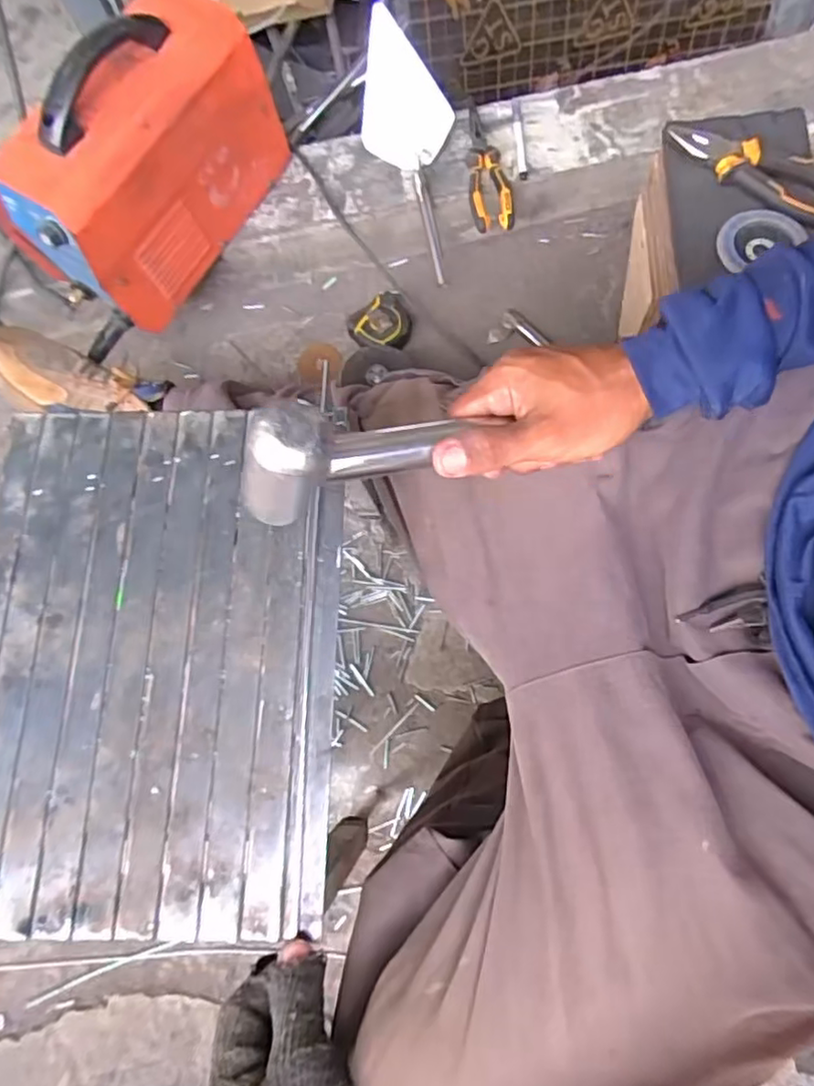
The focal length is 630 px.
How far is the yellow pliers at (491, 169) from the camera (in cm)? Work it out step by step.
Opposite edges: (473, 104), (488, 233)
Real size across the view ≈ 17.9 cm
Size in the image = √((488 - 473)² + (233 - 104)²) = 130 px
Distance from the camera = focal length · real size / size in the image = 630 · 17.9 / 130 = 86.7 cm
